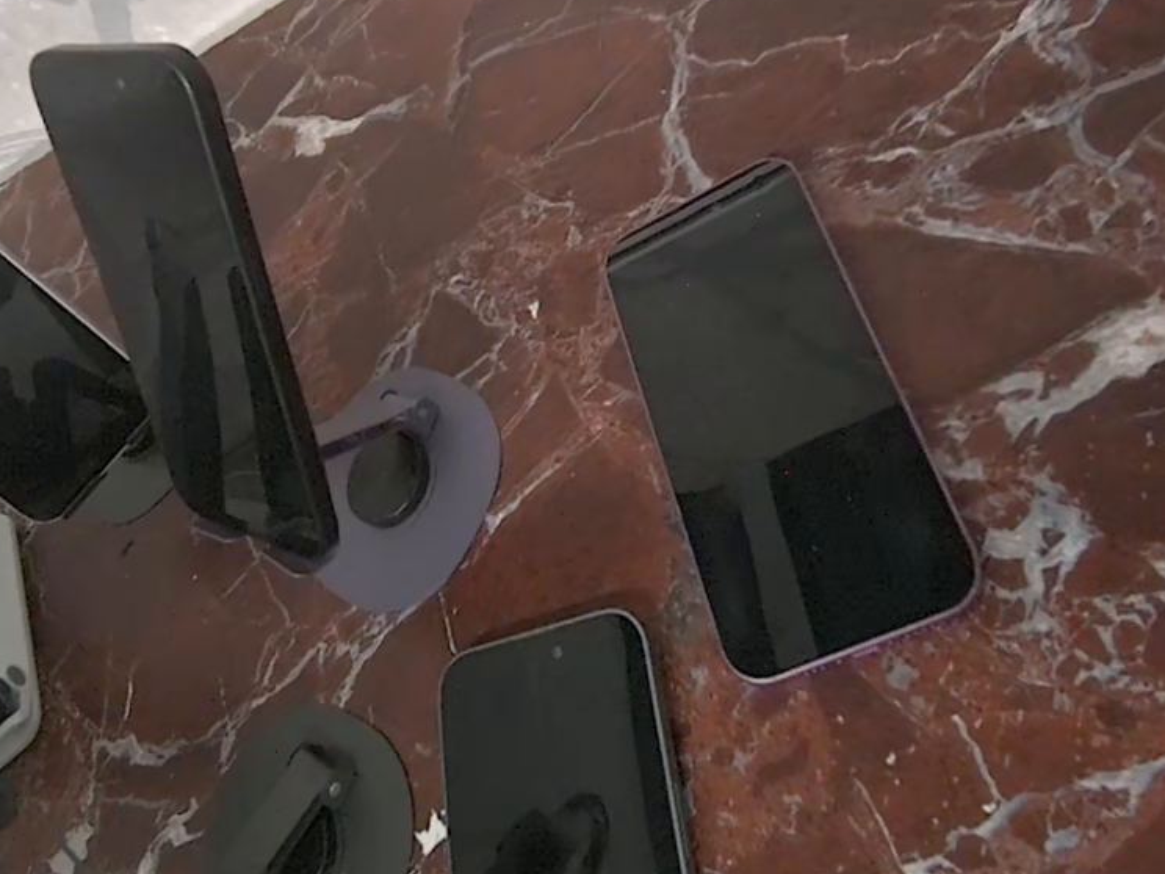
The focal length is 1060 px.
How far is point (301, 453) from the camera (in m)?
0.301
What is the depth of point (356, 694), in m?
0.356
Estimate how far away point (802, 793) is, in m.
0.275
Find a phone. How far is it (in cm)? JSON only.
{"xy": [833, 559], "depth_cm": 28.7}
